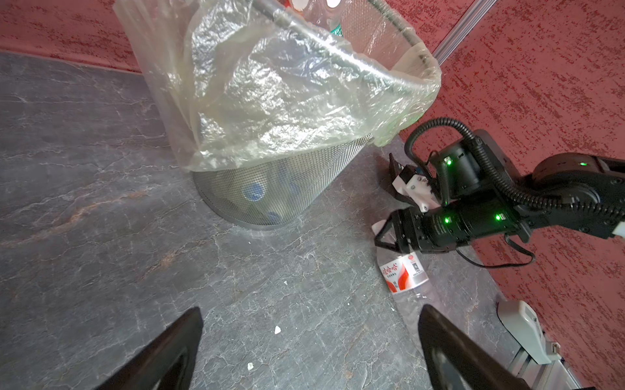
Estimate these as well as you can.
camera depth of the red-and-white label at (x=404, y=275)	38.8 centimetres
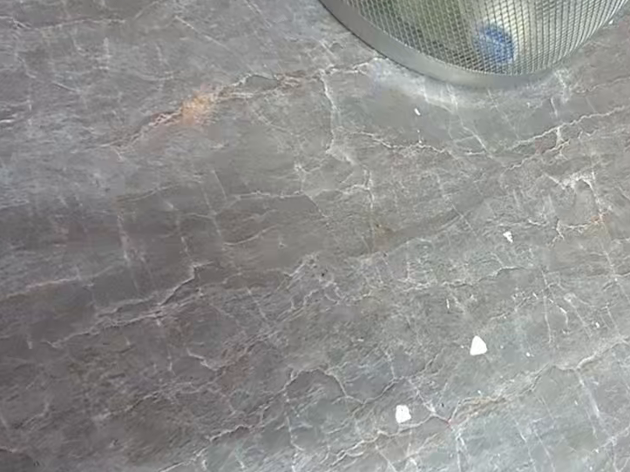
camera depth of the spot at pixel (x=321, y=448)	25.4 centimetres
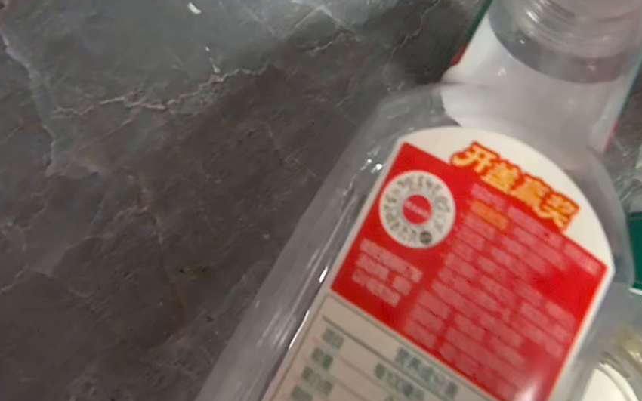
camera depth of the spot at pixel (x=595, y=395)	15.7 centimetres
